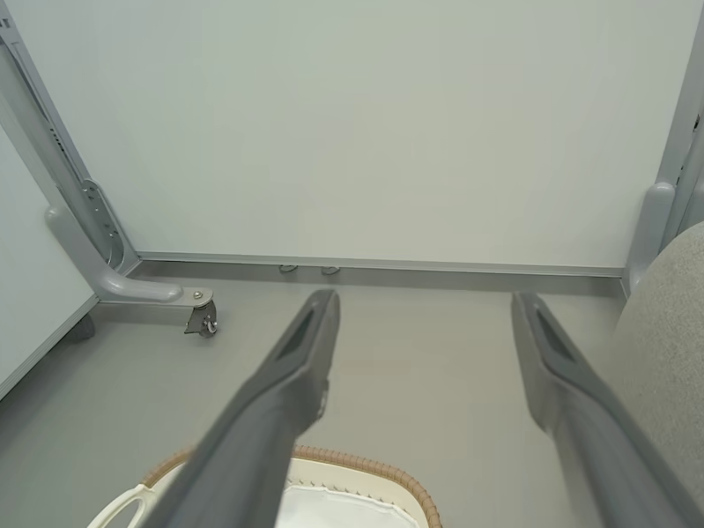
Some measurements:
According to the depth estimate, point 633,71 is 53.6cm from the camera.
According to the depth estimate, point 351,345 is 77.0cm from the camera.
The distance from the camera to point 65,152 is 86.7cm.
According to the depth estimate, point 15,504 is 62.5cm from the camera.
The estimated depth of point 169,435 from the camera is 68.2cm.
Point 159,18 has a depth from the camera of 68.3cm.
